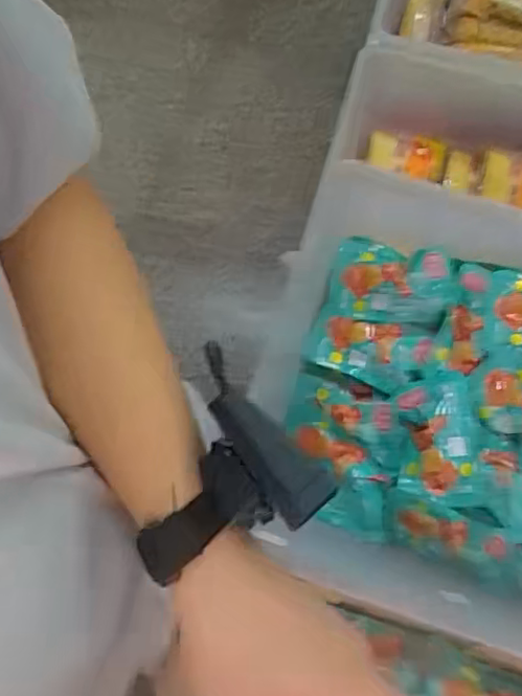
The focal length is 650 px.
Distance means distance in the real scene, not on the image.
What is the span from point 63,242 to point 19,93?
0.071 m

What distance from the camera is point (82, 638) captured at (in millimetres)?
326

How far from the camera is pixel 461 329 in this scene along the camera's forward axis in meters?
0.545

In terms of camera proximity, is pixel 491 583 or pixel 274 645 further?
pixel 491 583

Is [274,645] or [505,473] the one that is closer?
[274,645]

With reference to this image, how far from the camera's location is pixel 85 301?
0.308 m

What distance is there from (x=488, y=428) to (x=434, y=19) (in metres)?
0.557

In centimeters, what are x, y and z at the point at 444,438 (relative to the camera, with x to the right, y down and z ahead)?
(15.1, 7.4, 53.6)

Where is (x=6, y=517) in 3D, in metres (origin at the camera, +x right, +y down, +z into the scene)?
(-0.094, 0.063, 0.259)

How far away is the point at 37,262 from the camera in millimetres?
306

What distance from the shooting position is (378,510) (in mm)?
546

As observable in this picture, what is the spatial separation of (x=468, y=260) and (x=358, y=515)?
0.235 m

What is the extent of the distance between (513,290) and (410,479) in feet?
0.580

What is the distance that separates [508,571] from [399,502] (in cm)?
9.7

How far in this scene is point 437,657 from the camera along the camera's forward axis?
50.2cm

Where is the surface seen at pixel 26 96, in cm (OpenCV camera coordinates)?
(-10.9, -11.8, 30.5)

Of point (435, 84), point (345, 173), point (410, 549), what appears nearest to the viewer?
point (345, 173)

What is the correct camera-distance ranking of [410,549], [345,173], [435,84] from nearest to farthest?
1. [345,173]
2. [410,549]
3. [435,84]

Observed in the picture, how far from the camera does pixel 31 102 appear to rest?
0.309 m

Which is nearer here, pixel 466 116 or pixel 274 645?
pixel 274 645

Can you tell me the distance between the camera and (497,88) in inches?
27.89

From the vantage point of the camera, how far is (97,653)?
0.341 m
